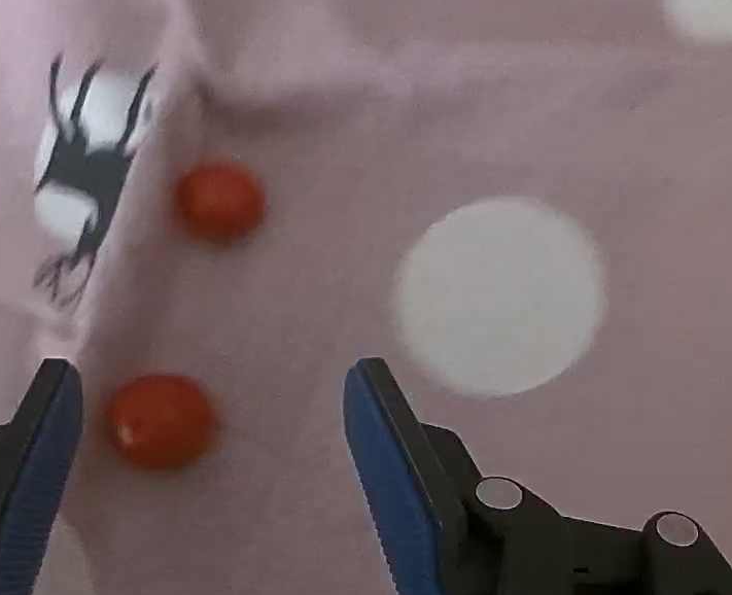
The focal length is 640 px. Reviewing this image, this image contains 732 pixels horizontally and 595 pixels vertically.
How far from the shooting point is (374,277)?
215 millimetres

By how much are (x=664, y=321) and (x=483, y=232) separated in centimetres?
7.0

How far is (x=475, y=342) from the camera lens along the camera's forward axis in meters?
0.200

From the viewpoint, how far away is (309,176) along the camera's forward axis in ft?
0.772

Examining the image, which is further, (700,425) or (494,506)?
(700,425)

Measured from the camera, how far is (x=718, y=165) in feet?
0.653

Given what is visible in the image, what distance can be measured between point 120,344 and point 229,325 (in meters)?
0.039

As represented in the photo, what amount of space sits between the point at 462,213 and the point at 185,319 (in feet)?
0.340

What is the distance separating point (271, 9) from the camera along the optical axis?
228 mm

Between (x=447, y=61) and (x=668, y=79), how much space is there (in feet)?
0.271

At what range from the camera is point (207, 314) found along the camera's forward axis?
21.7 cm

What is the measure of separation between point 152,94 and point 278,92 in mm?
55

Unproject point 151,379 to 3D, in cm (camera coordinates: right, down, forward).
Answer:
(-6.4, 2.6, 18.4)

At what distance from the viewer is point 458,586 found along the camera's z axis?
0.073 m

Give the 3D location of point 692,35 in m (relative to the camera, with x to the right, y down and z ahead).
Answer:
(0.146, -0.102, 0.231)

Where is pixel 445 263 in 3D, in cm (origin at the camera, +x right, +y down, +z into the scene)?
(2.7, -1.1, 21.4)

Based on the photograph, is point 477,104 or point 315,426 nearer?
point 315,426

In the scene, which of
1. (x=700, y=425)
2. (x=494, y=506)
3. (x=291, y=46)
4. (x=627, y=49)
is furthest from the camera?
(x=291, y=46)

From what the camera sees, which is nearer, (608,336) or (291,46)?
(608,336)

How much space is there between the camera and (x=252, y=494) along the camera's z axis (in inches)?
7.33

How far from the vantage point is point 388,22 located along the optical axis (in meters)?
0.224

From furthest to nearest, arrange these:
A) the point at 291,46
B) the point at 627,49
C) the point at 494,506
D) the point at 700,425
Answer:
the point at 291,46, the point at 627,49, the point at 700,425, the point at 494,506
